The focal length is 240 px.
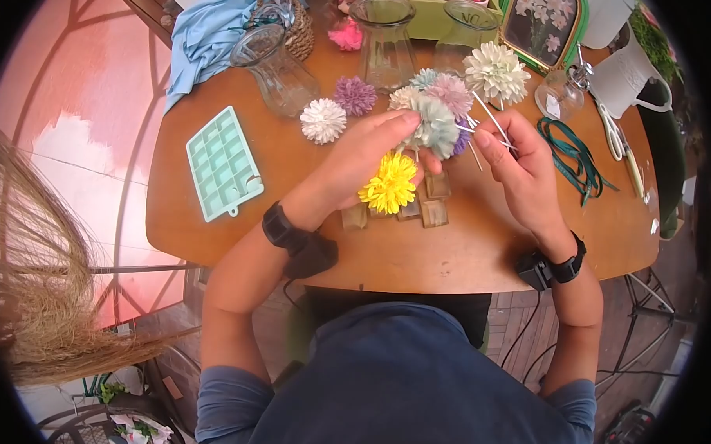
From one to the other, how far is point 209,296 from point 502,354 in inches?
51.90

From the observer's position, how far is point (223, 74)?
1.299 feet

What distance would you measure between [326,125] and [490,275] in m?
0.303

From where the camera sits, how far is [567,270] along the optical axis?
0.653 feet

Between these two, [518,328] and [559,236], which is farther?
[518,328]

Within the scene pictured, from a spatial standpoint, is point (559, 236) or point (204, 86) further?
point (204, 86)

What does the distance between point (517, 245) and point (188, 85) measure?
0.679 meters

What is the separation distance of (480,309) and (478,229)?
0.999 feet

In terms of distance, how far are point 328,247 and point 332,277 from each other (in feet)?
0.289

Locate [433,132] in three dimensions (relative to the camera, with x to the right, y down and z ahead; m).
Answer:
(0.068, -0.077, 0.190)

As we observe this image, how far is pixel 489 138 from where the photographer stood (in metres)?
0.175

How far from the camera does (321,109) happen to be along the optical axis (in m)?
0.301

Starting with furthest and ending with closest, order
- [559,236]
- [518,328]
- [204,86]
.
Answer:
[518,328] → [204,86] → [559,236]

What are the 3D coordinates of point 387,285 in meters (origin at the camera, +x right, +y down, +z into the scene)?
(0.043, 0.085, 0.314)

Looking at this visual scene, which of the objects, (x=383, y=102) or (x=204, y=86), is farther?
(x=204, y=86)

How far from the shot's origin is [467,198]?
0.305 m

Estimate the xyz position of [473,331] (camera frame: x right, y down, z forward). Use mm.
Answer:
(272, 249, 462)

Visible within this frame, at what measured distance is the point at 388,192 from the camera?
22.4cm

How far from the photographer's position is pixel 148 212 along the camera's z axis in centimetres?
40.3

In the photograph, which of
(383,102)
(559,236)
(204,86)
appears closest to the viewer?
(559,236)

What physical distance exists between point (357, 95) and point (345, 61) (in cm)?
13.4

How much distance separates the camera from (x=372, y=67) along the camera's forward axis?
1.036 feet

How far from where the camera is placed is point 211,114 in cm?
38.8
